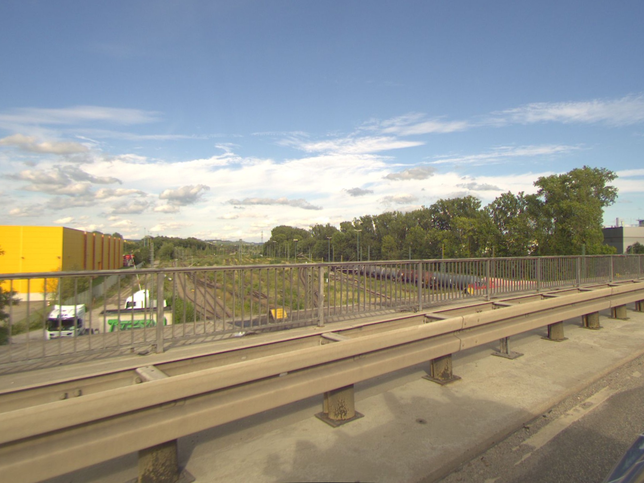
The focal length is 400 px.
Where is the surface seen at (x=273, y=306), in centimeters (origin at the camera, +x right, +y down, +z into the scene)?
(-820, 1076, 6879)

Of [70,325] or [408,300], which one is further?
[70,325]

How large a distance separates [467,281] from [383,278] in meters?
2.78

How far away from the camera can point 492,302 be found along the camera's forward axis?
8834 mm

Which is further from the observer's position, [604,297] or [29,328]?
[29,328]

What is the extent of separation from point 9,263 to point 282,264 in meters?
89.7

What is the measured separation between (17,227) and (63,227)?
6.98 m

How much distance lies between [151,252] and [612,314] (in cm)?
3579

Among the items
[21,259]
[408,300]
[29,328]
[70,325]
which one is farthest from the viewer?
[21,259]

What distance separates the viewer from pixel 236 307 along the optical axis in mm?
65769

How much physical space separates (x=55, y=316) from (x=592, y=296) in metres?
43.0

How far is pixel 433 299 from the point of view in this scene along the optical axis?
29.7ft

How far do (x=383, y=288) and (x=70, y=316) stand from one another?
1552 inches

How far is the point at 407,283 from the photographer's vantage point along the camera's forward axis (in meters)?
7.64

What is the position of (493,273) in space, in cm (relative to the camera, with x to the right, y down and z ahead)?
(409, 74, 943)

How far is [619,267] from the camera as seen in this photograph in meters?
13.9

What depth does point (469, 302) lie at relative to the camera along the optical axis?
29.1ft

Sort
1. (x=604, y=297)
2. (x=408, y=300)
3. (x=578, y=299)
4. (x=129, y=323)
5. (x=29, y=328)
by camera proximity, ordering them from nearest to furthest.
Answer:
(x=578, y=299), (x=604, y=297), (x=408, y=300), (x=129, y=323), (x=29, y=328)

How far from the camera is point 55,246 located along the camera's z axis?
7769cm

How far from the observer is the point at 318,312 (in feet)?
205

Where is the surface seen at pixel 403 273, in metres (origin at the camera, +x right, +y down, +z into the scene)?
(1.57, 0.59, 7.60)

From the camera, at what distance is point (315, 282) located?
6.36 meters

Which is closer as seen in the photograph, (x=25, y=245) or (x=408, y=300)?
(x=408, y=300)
